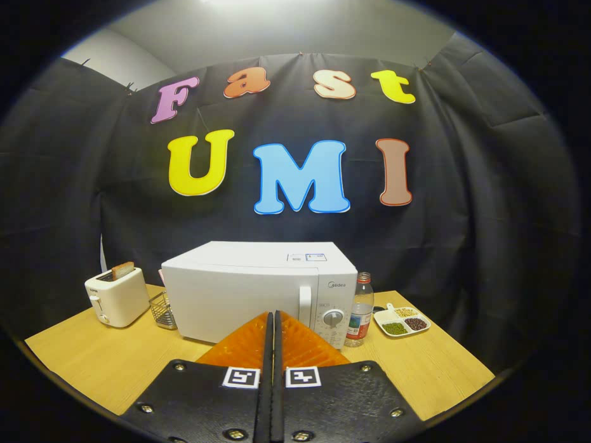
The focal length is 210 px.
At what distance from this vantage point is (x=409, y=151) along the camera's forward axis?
68.1cm

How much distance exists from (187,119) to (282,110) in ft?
1.482

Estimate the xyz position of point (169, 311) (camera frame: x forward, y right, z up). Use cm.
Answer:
(45.4, -35.1, -28.8)

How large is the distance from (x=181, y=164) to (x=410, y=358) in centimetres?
106.9

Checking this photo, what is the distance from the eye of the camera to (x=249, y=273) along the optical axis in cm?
34.4

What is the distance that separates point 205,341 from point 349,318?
0.348m

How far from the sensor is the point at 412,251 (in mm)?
688

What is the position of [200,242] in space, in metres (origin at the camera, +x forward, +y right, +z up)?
(0.763, -0.377, -0.092)

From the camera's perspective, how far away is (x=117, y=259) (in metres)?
0.755

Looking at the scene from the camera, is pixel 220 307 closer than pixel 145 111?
Yes

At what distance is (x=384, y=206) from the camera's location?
0.698 m

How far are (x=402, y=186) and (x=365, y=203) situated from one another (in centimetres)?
16.5

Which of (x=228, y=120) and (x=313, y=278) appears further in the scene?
(x=228, y=120)

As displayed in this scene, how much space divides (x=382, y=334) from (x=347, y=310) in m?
0.198

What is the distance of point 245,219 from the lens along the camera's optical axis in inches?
29.64

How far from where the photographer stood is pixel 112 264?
2.483ft

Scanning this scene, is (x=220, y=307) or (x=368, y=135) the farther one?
(x=368, y=135)

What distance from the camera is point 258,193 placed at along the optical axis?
0.746 m

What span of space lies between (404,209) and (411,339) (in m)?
0.505

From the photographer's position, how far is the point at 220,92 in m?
0.760

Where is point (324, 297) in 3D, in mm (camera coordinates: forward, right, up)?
(349, 53, -155)
